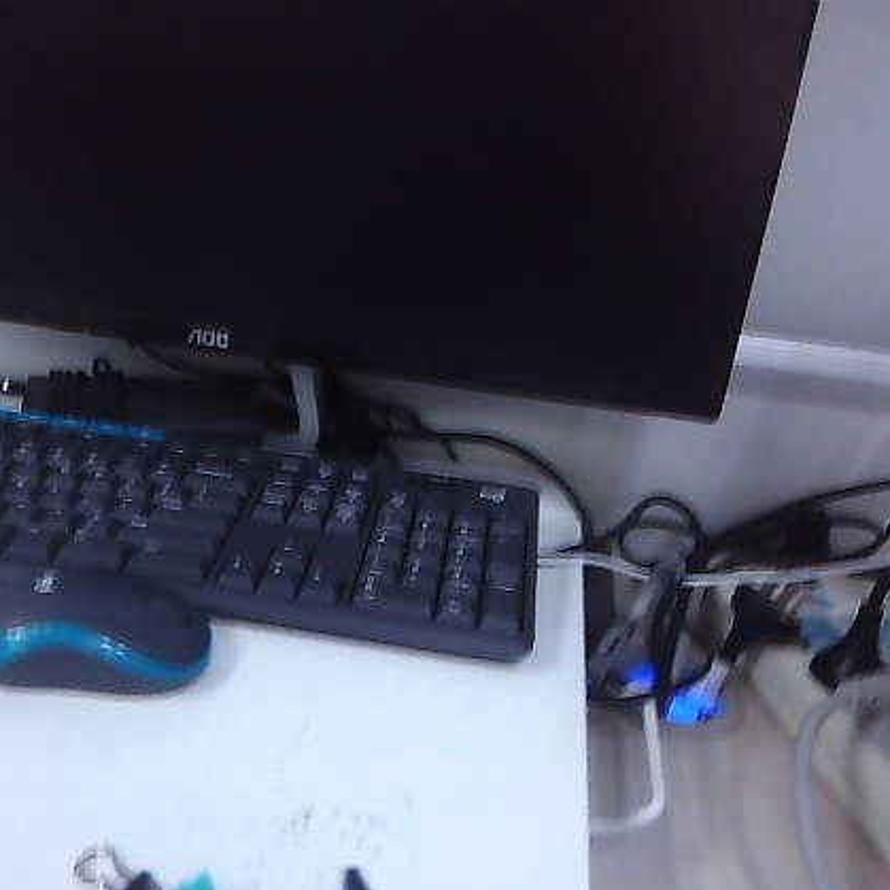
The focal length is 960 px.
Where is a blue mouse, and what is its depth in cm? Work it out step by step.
Position in the image: (92, 631)
Opposite edges: (85, 689), (92, 572)
Size in the image = √((92 − 85)² + (689 − 572)²) = 117 px
Actual size ≈ 4.8 cm
Distance from the camera = focal length × actual size / size in the image = 960 × 4.8 / 117 = 39.4 cm
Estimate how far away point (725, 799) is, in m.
0.45
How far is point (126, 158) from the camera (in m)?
0.50
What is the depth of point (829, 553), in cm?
58.9
